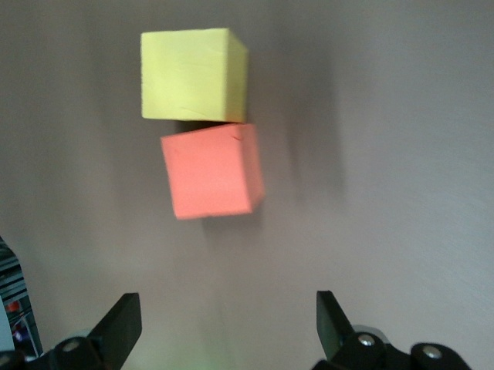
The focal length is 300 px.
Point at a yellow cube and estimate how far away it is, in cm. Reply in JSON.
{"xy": [193, 68], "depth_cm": 20.5}
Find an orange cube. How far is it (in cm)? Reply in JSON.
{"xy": [213, 166], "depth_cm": 21.3}
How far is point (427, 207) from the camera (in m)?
0.222
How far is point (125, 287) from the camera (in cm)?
35.3
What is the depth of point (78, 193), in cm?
35.2
